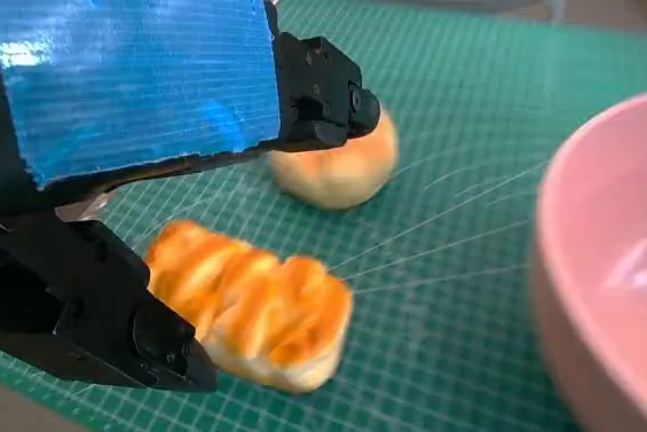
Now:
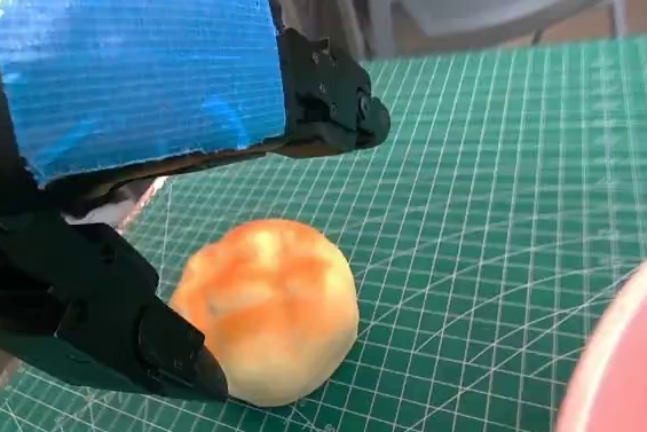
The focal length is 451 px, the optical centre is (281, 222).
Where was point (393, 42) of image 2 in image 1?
out of view
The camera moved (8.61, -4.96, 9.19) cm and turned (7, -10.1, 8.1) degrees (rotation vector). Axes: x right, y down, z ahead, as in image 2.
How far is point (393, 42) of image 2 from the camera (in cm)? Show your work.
Same point in image 1: out of view, so can't triangulate
Depth by eye ≈ 81.8 cm
